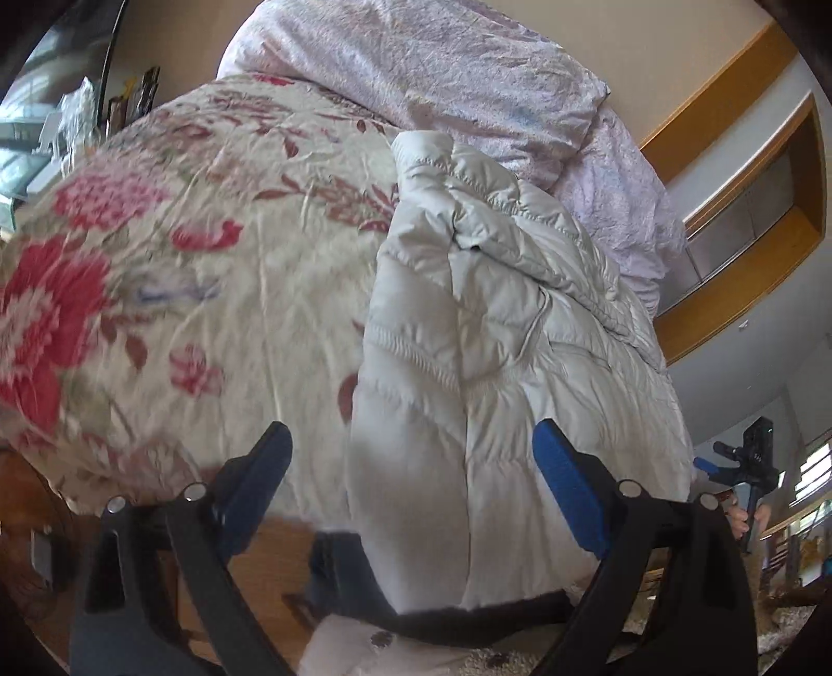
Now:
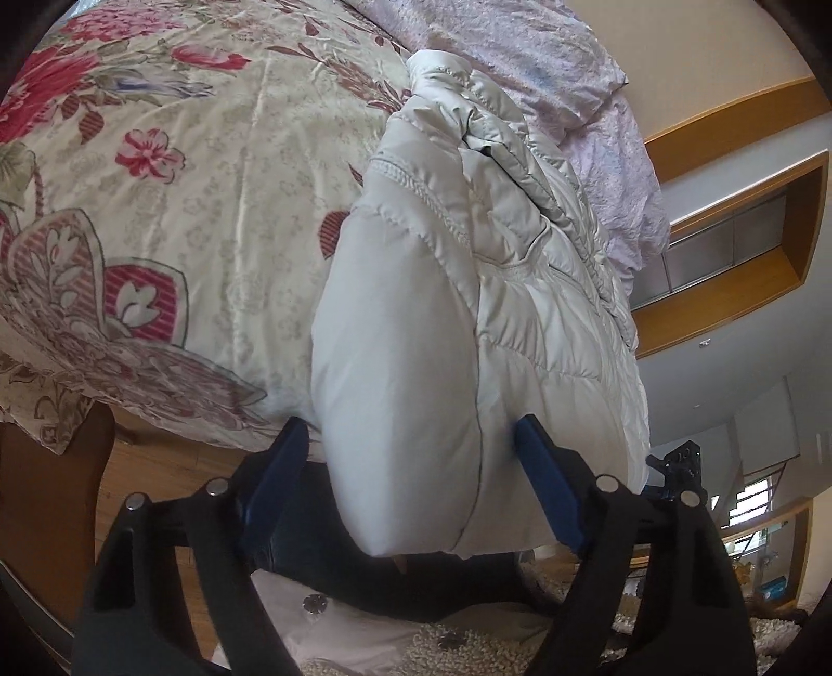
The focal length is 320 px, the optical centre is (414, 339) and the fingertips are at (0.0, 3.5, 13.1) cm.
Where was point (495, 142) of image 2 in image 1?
[482, 237]
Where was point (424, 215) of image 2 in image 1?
[413, 378]
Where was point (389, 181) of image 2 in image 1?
[382, 350]
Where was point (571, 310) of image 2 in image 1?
[570, 387]
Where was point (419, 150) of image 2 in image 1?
[405, 300]
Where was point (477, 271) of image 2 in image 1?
[464, 405]
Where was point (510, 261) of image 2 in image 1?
[505, 364]
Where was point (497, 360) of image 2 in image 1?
[483, 477]
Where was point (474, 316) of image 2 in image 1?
[463, 447]
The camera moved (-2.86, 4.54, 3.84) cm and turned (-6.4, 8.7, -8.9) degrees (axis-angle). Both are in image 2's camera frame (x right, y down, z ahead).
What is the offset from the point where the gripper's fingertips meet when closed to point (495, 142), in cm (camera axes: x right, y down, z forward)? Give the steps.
In image 1: (482, 237)
Lens distortion: too large to triangulate
Depth ≈ 19.9 cm
Right of the camera ≈ 6.0 cm
Down from the camera ≈ -14.7 cm
From the fingertips = (right, down, depth) - fingertips = (6.0, -14.7, 19.9) - (0.0, 3.5, 13.1) = (6.0, -18.2, 6.8) cm
If I closed now, would that point be between the fingertips? no
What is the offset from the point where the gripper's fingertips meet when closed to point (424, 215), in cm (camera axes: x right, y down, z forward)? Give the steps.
In image 1: (413, 378)
Lens distortion: small
With the camera's turn undone = (413, 378) rotated by (6.4, -8.7, 8.9) degrees = (361, 338)
Parallax in y = 338 - 215 = 123 px
Pixels from centre = 338 - 339 = -1 px
Depth = (focal length × move down - pixels from centre × move ahead) / parallax = (320 × 4.54 - (-1) × 3.84) / 123 = (1452.8 - (-3.84)) / 123 = 1456.64 / 123 = 11.8 cm
Right of the camera ≈ 0.4 cm
Down from the camera ≈ -4.9 cm
From the fingertips = (right, down, depth) - fingertips = (0.4, -4.9, 11.8) - (0.0, 3.5, 13.1) = (0.4, -8.4, -1.3) cm
If I closed now, would that point be between the fingertips? no
